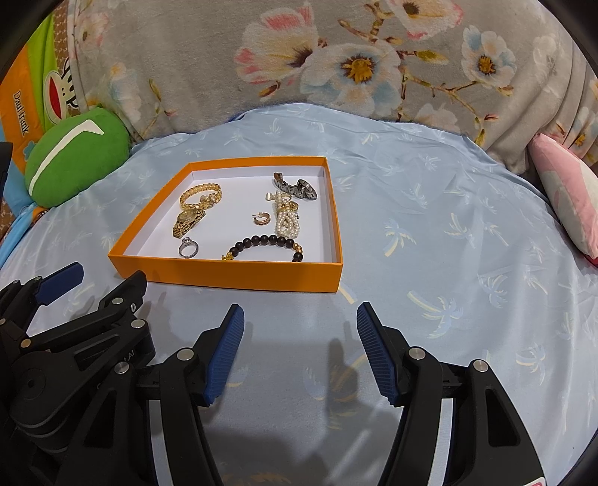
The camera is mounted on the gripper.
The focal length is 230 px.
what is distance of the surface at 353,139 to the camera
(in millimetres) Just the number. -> 370
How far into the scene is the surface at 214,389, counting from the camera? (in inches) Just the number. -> 2.6
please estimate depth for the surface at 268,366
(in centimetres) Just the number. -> 13.0
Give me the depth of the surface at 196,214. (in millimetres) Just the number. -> 232
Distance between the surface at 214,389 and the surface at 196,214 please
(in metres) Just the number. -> 0.205
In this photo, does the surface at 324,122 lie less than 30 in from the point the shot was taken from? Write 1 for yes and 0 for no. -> 1
